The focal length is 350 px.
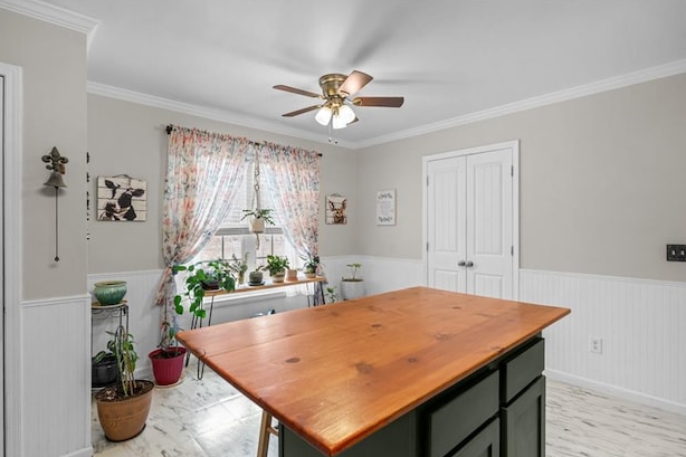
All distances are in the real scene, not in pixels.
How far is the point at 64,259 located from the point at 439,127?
12.1 ft

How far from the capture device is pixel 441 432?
1.03 m

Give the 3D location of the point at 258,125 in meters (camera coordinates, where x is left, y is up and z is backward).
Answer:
(0.96, 1.17, -3.96)

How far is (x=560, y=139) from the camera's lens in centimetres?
323

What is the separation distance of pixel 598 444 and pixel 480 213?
7.06 feet

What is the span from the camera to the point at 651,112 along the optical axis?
109 inches

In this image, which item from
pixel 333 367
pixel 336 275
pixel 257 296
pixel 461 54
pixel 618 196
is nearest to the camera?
pixel 333 367

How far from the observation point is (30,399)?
1.87 meters

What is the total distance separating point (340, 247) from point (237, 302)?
1.63 m

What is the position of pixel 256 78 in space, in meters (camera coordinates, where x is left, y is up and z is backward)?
(0.71, 1.22, -2.84)

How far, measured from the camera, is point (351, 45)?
7.57 ft

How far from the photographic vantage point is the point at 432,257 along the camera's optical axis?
4.16 m

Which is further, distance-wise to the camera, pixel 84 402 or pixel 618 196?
pixel 618 196

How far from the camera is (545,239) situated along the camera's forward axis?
3.32 m

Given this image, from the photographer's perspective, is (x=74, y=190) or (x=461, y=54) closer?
(x=74, y=190)

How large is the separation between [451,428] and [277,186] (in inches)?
135

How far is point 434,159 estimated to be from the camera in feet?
13.6

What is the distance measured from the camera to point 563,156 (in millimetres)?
3210

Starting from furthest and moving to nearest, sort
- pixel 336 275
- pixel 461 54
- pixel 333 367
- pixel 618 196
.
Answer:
pixel 336 275, pixel 618 196, pixel 461 54, pixel 333 367

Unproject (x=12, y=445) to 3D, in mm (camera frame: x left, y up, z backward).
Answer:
(1756, -1153, -1813)

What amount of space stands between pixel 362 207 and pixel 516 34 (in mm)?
3064

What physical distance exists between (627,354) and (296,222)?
3.38 m

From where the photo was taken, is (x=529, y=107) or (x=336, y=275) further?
(x=336, y=275)
